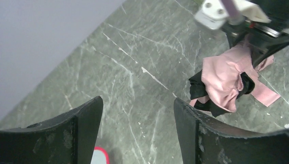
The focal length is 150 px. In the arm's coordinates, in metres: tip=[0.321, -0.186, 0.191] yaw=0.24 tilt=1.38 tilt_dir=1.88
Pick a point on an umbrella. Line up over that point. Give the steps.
Umbrella: pixel (225, 84)
Spot straight below the gripper: (172, 130)
Gap right in the picture ≈ 0.104 m
Gap up in the picture ≈ 0.055 m
Picture right, in the arm's axes = (cos(yaw), sin(yaw)) = (cos(0.24), sin(0.24)) = (0.971, 0.238)
Picture up, in the arm's axes = (-sin(yaw), cos(yaw)) = (-0.238, 0.971)
Move = gap right · picture right + gap up · picture up = 0.104 · (0.971, 0.238) + 0.055 · (-0.238, 0.971) = (0.088, 0.078) m
Target = tip + move = (0.321, -0.186) + (0.088, 0.078) = (0.409, -0.108) m
Length of the move = √(0.088² + 0.078²) = 0.118 m
Lined up before moving (within 0.02 m)? 0.118 ≥ 0.02, so no
